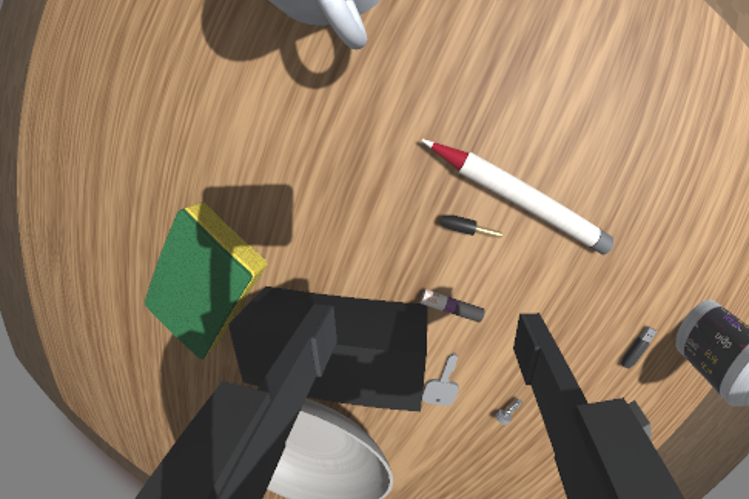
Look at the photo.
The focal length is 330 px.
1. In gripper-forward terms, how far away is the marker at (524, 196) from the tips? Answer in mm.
about 56 millimetres
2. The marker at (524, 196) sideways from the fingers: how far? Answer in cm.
right 5.7 centimetres
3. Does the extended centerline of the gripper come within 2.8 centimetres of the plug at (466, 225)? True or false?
false
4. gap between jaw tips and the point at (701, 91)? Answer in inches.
about 10.4 inches
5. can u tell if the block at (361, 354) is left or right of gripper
left
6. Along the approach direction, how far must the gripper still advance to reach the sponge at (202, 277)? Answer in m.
about 0.039 metres
